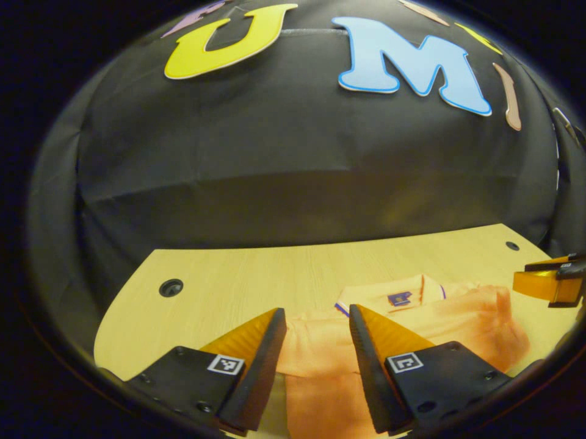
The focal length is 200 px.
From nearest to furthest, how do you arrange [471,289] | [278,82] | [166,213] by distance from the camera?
[471,289]
[278,82]
[166,213]

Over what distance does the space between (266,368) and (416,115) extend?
469mm

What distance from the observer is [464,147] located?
29.7cm

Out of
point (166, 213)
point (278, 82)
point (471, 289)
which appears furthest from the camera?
point (166, 213)

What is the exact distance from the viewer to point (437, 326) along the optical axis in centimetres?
17.2

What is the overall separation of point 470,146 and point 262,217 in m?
0.54

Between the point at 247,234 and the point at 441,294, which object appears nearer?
the point at 441,294

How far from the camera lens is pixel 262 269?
356 millimetres

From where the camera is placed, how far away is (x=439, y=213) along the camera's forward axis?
1.258 ft

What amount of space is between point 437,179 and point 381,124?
192 mm

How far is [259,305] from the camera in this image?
0.27m

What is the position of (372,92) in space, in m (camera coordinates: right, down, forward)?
(0.144, -0.287, 0.282)

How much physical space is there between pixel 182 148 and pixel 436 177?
56.5 centimetres

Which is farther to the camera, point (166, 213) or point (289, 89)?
point (166, 213)

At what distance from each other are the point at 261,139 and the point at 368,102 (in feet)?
0.74

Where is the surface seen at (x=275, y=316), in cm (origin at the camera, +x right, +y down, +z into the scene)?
(-1.4, 7.6, 12.0)

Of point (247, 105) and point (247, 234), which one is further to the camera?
point (247, 234)

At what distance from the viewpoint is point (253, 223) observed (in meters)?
0.41

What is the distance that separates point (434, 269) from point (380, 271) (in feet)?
0.39

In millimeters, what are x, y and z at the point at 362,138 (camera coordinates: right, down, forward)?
(129, -178, 328)

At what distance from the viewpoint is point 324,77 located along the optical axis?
0.933 ft

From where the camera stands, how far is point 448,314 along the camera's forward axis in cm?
18.3

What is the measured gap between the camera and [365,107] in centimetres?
30.1
